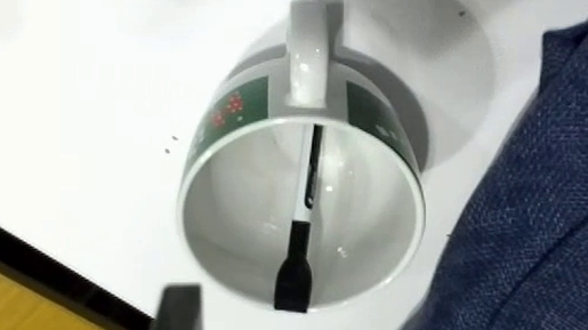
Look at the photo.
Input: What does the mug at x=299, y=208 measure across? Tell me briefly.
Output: The span of the mug at x=299, y=208 from edge to edge is 12.2 cm.
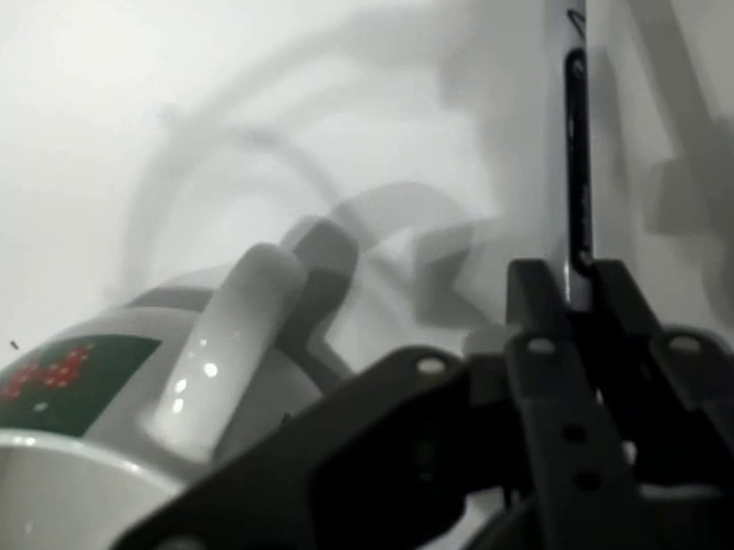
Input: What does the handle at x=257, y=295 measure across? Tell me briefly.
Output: The span of the handle at x=257, y=295 from edge to edge is 1.7 cm.
